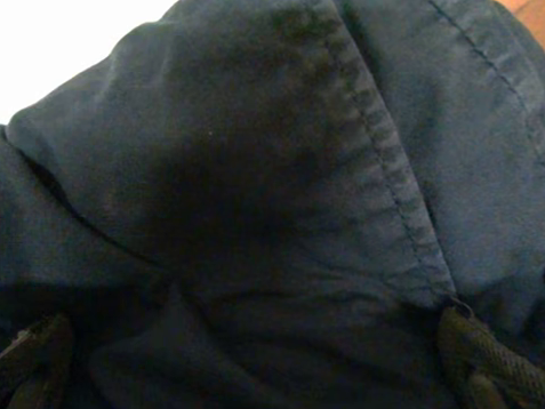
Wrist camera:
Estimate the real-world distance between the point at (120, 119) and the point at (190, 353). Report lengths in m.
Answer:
Around 0.064 m.
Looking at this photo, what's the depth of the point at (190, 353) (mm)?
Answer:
I'd estimate 92 mm.
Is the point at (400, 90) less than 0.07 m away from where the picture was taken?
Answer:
nope
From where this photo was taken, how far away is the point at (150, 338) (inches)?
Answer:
The camera is 3.7 in from the point at (150, 338).
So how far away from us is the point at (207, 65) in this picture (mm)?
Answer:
Close to 101 mm.
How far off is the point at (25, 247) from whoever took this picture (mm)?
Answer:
94 mm from the camera.
